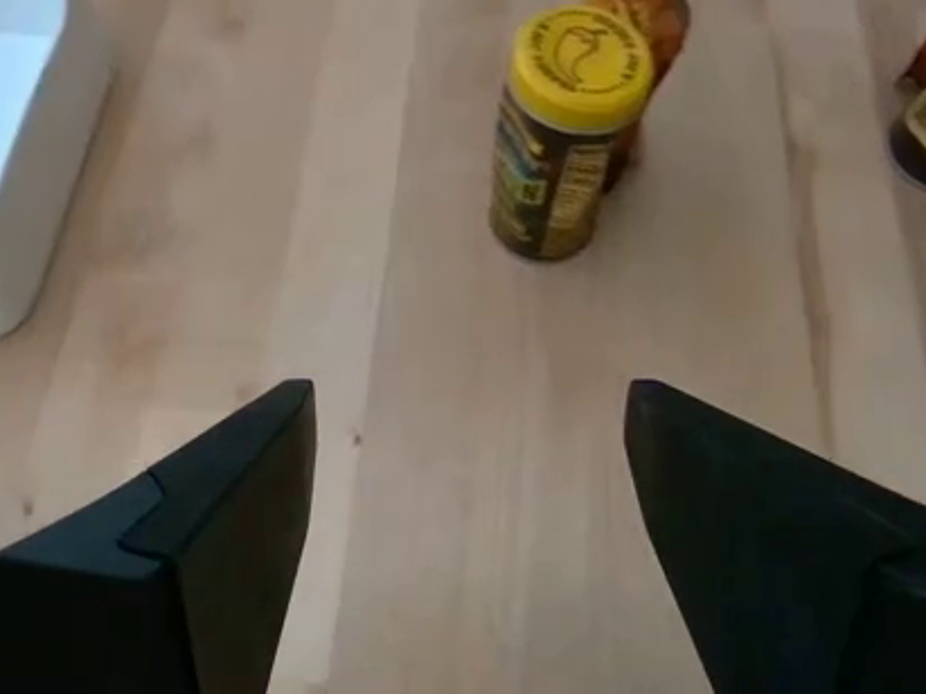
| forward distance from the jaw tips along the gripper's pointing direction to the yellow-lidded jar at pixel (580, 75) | 15.6 centimeters. |
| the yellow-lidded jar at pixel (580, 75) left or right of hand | Right. |
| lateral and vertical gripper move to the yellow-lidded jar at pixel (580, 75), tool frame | 4.8 centimeters right; 4.2 centimeters up. |
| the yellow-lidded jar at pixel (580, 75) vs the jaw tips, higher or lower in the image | Higher. |
